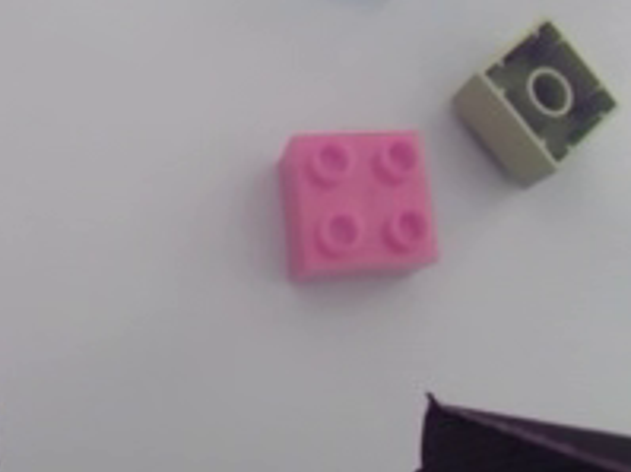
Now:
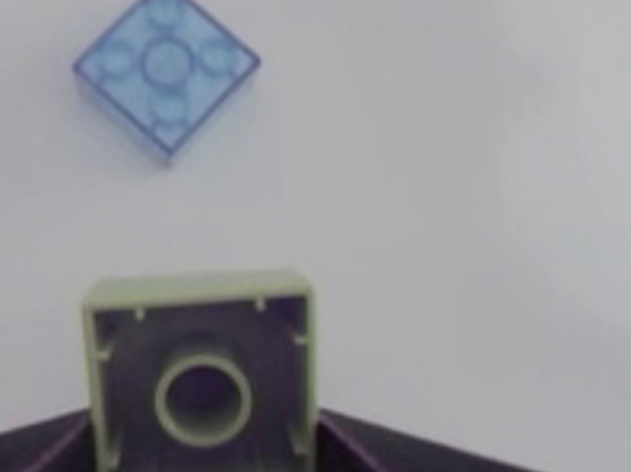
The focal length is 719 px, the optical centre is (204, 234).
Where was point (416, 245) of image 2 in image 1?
[587, 6]
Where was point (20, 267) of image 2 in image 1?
[315, 94]
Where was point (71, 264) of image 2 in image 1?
[356, 79]
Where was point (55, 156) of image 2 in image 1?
[304, 0]
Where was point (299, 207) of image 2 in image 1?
out of view
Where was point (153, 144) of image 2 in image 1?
out of view
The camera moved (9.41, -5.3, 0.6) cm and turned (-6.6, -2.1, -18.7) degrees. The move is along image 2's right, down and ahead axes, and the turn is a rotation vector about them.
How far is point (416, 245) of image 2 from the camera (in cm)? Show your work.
In image 1: (587, 6)
Lens distortion: too large to triangulate
Estimated depth ≈ 17.9 cm
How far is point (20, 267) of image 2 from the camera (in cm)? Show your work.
In image 1: (315, 94)
Lens distortion: small
Without the rotation = (315, 94) rotated by (6.6, 2.1, 18.7) degrees = (399, 55)
Disparity in x = 399 − 20 = 379 px
Pixels from centre = 399 − 204 = 195 px
Depth = (focal length × move right − pixels from centre × move ahead) / disparity = (719 × 9.41 − 195 × 0.6) / 379 = (6765.79 − 117) / 379 = 6648.79 / 379 = 17.5 cm
